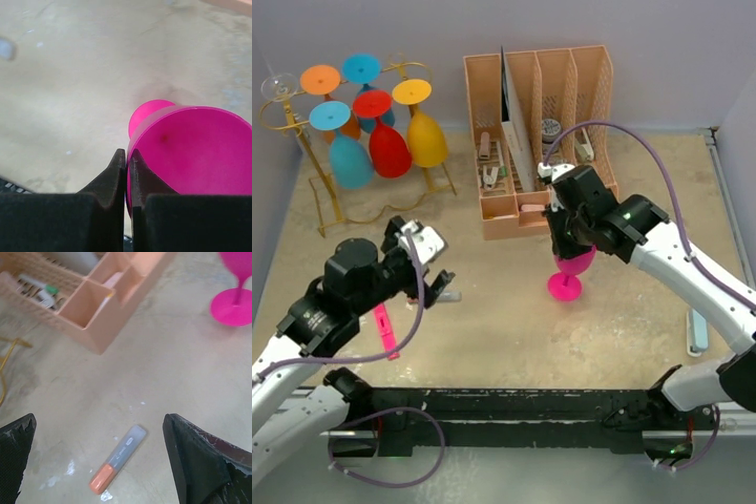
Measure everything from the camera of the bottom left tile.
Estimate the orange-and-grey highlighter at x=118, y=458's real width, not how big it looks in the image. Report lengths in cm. 2.6 centimeters
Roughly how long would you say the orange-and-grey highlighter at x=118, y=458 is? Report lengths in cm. 11.9 centimeters
